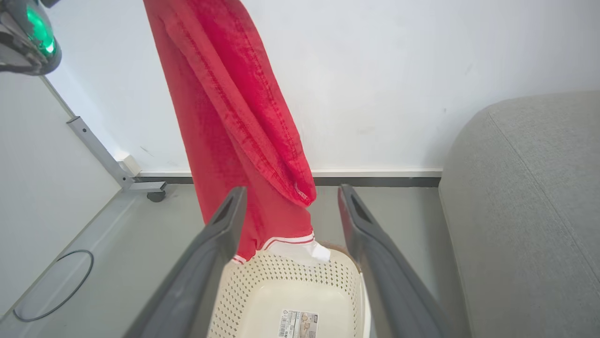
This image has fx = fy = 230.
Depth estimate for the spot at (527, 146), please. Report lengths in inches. 11.8
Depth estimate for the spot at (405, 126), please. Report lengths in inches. 22.7
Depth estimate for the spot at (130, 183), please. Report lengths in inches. 34.3
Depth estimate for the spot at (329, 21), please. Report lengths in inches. 18.6
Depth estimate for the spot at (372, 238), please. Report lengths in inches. 3.1
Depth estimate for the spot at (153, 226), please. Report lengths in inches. 30.6
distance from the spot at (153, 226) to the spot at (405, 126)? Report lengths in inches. 33.3
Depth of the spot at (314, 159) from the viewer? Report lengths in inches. 27.8
